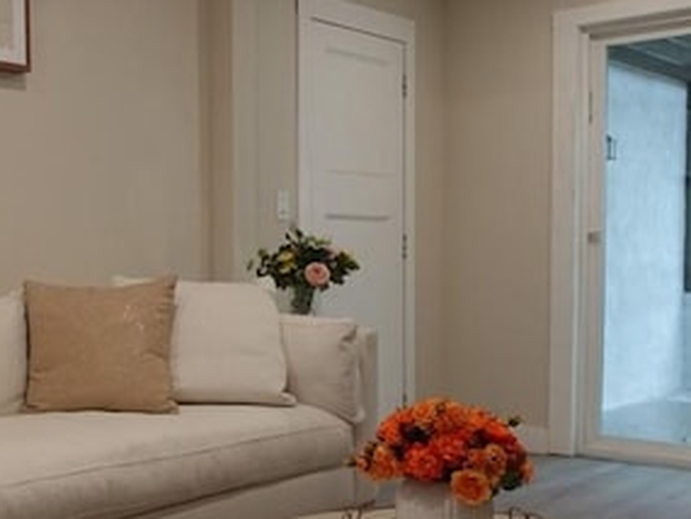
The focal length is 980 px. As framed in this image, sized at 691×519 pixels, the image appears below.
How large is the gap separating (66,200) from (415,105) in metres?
2.25

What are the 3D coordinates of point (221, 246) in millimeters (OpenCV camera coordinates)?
(-500, -54, 3910)

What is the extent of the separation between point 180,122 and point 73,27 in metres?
0.60

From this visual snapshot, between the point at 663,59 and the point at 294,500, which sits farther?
the point at 663,59

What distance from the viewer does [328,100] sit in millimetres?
4508

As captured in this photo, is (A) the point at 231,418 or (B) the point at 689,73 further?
(B) the point at 689,73

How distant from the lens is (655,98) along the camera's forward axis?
16.3ft

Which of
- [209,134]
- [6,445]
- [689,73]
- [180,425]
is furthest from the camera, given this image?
[689,73]

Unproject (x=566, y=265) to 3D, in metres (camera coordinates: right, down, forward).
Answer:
(1.04, 0.04, 4.94)

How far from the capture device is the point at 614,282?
198 inches

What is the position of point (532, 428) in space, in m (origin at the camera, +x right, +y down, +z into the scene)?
(0.91, 0.84, 5.02)

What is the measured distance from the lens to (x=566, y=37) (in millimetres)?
4947

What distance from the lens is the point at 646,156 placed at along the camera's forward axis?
4975mm

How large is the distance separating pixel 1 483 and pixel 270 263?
1.79 metres

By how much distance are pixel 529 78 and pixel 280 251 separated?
1949 mm

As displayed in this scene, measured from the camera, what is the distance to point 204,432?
261cm

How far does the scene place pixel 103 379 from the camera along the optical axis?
2.78 meters

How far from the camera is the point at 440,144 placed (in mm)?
5323

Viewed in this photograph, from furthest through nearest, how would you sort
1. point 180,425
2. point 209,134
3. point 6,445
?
1. point 209,134
2. point 180,425
3. point 6,445

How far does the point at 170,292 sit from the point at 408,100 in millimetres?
2340

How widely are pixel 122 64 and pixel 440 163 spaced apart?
2.17 metres

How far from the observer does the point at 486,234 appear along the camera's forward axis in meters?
5.21

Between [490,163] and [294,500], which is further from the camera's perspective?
[490,163]
